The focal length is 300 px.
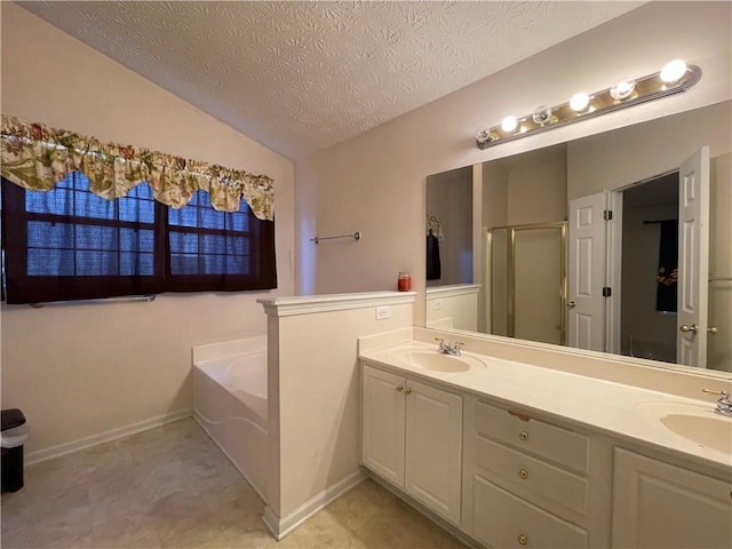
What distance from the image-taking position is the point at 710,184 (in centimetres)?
113

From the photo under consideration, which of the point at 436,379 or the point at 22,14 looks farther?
the point at 22,14

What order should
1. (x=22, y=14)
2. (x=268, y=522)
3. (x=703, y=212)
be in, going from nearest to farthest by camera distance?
(x=703, y=212)
(x=268, y=522)
(x=22, y=14)

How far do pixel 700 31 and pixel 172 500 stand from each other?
3.21 m

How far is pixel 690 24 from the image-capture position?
1.16 m

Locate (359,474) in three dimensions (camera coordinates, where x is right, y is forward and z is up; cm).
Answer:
(-4, 178, -119)

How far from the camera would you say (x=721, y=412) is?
1028mm

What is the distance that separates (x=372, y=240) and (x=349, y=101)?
3.27 ft

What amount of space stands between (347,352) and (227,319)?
1.57 meters

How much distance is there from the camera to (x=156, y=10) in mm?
1613

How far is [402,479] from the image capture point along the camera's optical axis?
153cm

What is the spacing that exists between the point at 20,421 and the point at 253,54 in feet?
8.16

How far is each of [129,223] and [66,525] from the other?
1.76m

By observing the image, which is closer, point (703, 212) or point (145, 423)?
point (703, 212)

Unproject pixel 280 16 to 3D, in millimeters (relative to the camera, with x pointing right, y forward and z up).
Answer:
(-432, 1513, 1306)

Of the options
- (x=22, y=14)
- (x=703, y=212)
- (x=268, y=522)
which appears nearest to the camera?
(x=703, y=212)

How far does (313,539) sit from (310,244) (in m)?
2.24

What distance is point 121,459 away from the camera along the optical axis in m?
1.97

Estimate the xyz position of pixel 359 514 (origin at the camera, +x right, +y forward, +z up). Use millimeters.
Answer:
(-33, 1551, -1244)

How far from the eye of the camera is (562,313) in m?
1.52

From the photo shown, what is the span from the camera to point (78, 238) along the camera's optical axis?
77.9 inches

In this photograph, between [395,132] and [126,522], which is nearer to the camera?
[126,522]

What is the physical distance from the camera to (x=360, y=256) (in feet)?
8.11
